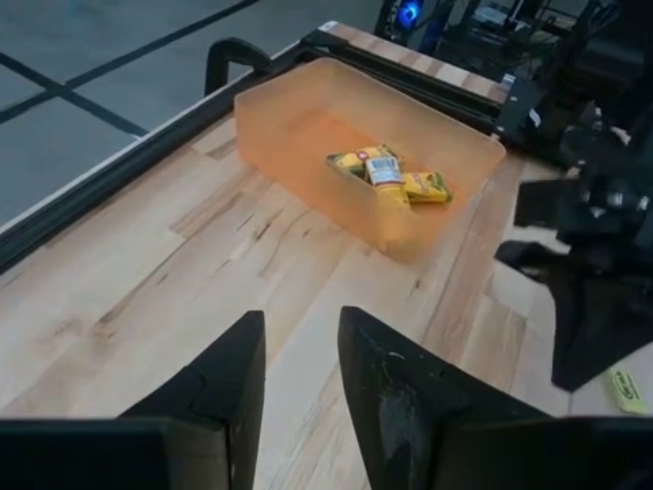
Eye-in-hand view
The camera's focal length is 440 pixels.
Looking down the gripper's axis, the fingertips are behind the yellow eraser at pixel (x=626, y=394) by two hundred eight millimetres.
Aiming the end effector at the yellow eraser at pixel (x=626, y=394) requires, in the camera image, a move down.
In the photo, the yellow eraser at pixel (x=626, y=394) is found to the right of the gripper.
